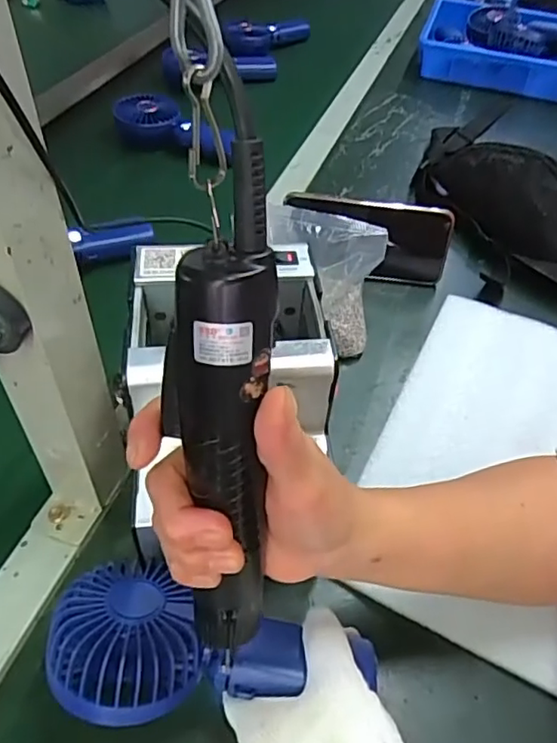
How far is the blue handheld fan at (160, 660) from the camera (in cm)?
33.6
